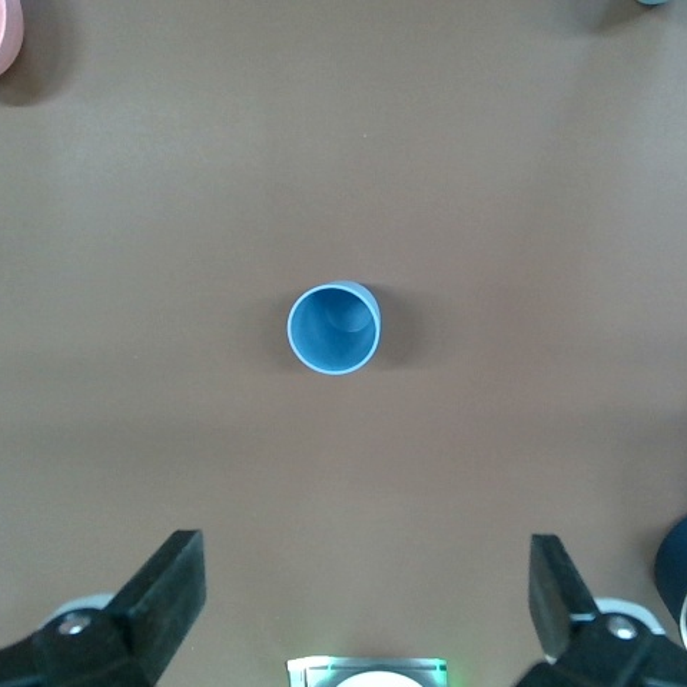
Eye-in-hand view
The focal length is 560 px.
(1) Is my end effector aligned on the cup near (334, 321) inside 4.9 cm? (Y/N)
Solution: N
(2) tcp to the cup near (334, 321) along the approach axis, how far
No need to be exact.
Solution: roughly 42 cm
